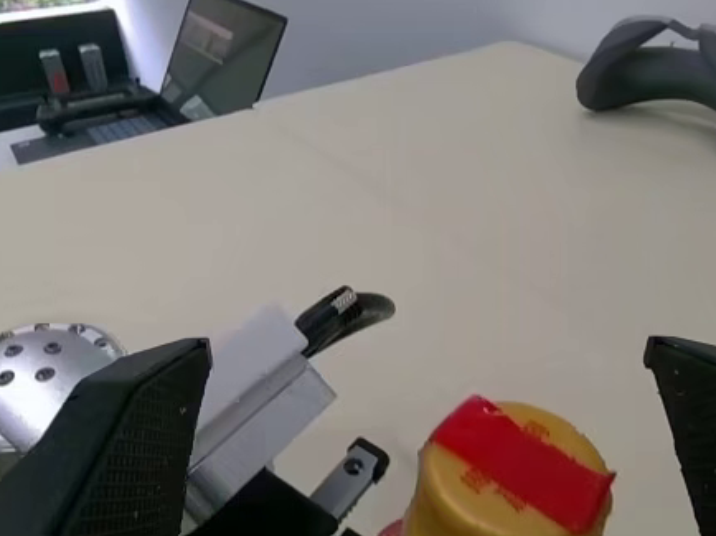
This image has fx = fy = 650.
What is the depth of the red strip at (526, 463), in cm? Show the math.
True size ≈ 2.5 cm
Endpoints: (448, 418), (603, 509)
Size in the image = sqrt((603 - 448)^2 + (509 - 418)^2) = 180 px
Depth = focal length * true size / size in the image = 650 * 2.5 / 180 = 9.0 cm
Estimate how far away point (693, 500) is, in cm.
8.9
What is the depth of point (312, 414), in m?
0.16
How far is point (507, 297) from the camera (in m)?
0.40
